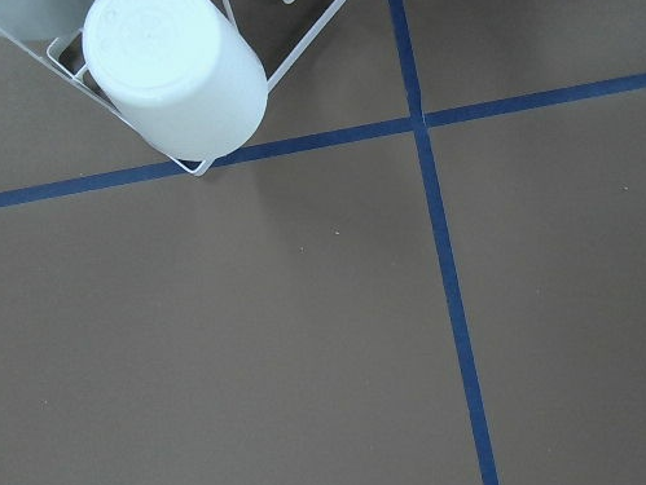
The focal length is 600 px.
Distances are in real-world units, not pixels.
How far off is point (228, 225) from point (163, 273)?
2.10 inches

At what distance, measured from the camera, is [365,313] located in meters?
0.397

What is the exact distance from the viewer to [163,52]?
242 millimetres

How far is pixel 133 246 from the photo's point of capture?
1.333 feet

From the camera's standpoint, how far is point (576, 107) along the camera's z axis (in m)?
0.396

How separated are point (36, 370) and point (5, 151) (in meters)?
0.149

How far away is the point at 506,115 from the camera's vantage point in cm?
39.8

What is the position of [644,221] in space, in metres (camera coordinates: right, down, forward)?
(0.211, -0.014, 0.390)

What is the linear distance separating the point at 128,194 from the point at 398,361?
0.692 ft

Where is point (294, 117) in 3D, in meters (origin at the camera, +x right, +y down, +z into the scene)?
(-0.019, -0.085, 0.405)

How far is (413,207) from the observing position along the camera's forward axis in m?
0.398

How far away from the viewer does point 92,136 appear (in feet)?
1.349

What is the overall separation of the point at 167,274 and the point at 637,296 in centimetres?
30.9

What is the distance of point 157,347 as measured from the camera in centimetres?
40.3

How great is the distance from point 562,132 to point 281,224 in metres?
0.197

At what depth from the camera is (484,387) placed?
0.391 meters

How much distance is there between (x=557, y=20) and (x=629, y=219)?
0.142m

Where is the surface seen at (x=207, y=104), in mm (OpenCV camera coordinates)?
(-50, -60, 260)
